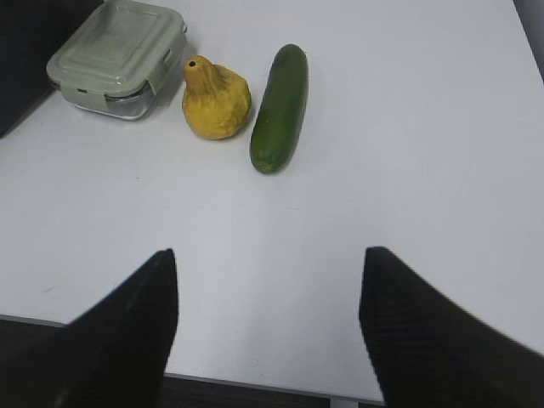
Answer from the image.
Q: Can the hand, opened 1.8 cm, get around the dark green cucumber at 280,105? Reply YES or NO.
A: NO
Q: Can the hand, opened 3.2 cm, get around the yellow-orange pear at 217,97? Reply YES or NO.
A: NO
